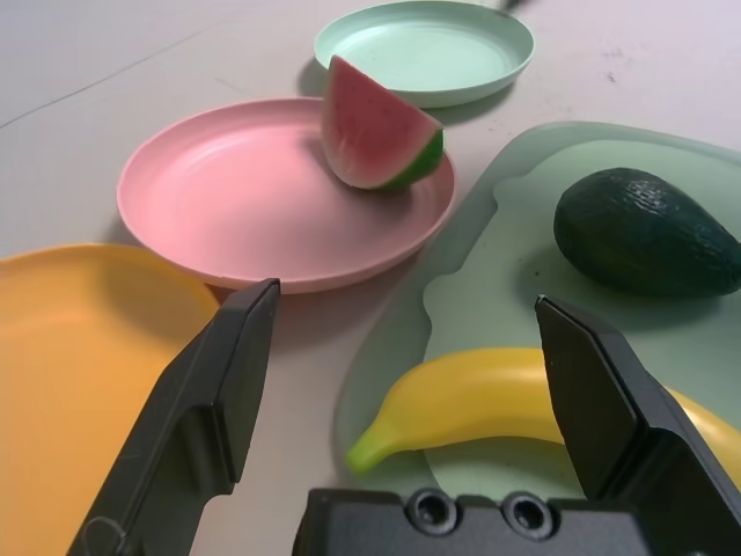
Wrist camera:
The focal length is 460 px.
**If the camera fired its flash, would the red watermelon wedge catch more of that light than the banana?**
No.

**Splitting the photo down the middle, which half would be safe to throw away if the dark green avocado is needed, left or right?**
Left.

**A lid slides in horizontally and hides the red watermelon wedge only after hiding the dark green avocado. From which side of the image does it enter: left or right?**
Right.

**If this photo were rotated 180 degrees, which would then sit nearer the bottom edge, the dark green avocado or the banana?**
The dark green avocado.

